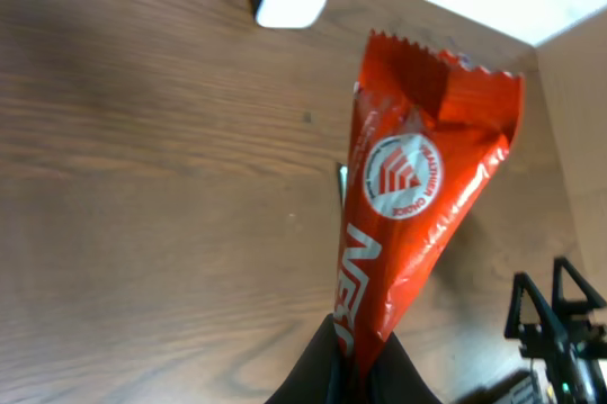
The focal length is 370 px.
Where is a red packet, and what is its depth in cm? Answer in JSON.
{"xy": [435, 114], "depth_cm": 6.5}
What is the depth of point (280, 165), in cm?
46.0
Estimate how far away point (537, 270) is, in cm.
79.7
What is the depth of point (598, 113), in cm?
89.0
